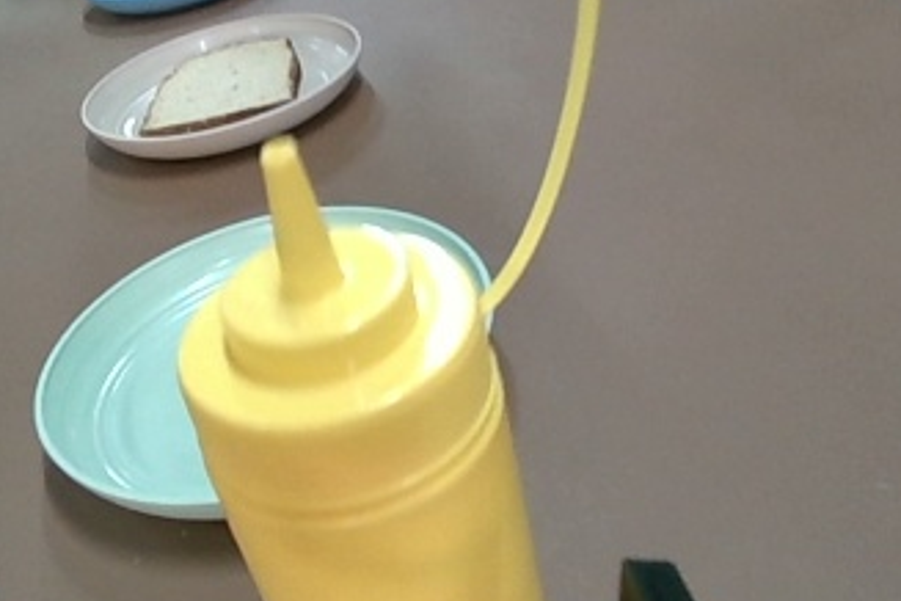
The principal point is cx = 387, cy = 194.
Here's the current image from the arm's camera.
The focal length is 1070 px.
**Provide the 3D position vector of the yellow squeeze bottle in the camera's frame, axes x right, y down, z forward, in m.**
(-0.008, 0.033, 0.187)

